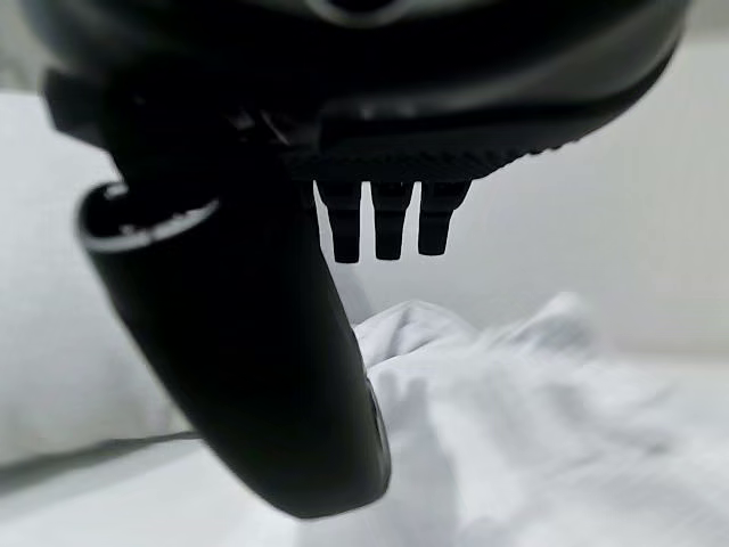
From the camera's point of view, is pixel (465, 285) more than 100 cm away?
no
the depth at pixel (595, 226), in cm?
38.6 cm
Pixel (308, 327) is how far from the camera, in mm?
65 mm
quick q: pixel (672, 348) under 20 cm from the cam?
no
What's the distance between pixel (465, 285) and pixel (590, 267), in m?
0.144 m
